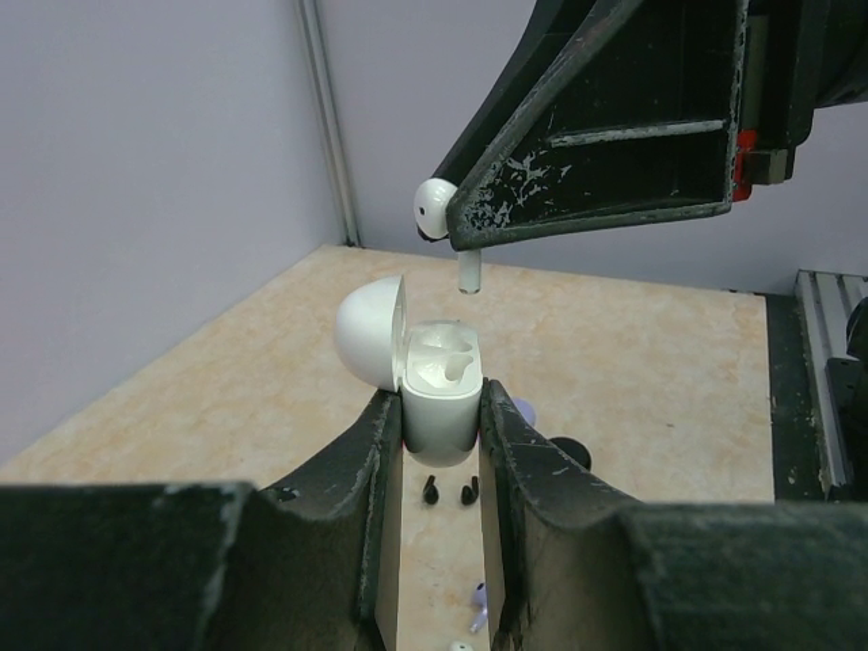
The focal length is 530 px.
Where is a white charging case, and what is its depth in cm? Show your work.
Location: (429, 362)
Edge pixels: (364, 286), (475, 436)
Span in the image = √((475 - 364)² + (436 - 286)²) = 187 px
Actual span ≈ 4.7 cm
Distance from the camera = focal length × actual span / span in the image = 530 × 4.7 / 187 = 13.3 cm
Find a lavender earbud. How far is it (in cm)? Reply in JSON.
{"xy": [478, 624], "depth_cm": 36.0}
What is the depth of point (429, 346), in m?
0.143
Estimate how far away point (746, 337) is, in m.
0.609
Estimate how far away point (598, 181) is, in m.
0.145
